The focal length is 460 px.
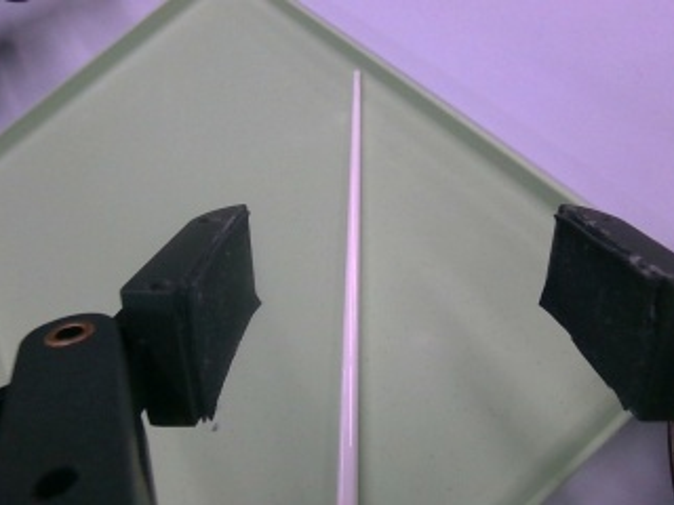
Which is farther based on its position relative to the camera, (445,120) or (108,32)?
(108,32)

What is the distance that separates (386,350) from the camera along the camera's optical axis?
187 millimetres

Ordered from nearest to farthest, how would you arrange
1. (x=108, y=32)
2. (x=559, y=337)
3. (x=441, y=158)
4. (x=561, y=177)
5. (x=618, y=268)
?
1. (x=618, y=268)
2. (x=559, y=337)
3. (x=561, y=177)
4. (x=441, y=158)
5. (x=108, y=32)

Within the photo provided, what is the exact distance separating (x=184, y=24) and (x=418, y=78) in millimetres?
194

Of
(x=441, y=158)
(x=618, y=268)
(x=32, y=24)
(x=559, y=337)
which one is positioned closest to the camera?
(x=618, y=268)

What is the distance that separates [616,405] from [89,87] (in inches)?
14.84

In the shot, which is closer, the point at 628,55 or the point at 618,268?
the point at 618,268

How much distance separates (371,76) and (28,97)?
0.290 m

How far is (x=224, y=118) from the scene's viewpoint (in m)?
0.281

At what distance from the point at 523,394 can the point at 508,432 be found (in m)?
0.014

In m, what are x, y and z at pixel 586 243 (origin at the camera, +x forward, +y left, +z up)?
(0.087, -0.050, 0.002)

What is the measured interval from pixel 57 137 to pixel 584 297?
357 millimetres

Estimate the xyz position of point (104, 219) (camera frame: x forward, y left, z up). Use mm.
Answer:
(281, 136, 19)

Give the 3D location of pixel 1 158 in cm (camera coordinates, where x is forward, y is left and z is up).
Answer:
(34.4, 23.7, 6.7)

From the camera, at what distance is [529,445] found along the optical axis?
0.503ft

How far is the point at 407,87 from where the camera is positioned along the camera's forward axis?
0.233 meters

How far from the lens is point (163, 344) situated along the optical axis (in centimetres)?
7.5

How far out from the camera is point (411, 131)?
0.749ft

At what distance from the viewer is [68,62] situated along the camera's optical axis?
1.252 ft

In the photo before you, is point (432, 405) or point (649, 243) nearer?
point (649, 243)

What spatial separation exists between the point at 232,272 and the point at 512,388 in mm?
119

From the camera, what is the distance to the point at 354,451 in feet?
0.573

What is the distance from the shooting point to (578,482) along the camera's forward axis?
0.146 m
